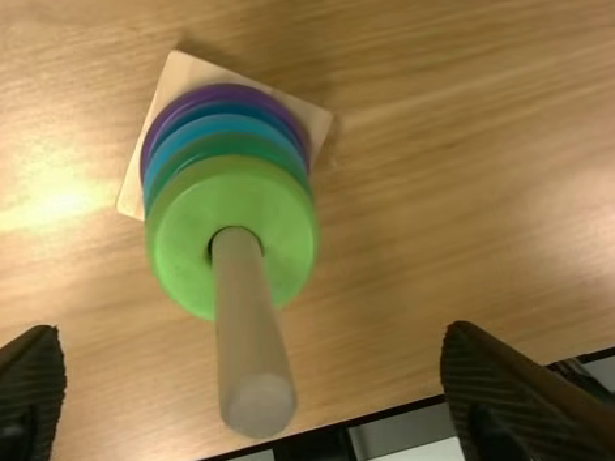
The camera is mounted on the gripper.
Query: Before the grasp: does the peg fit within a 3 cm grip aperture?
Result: yes
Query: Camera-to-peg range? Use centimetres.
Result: Its depth is about 9.7 cm.
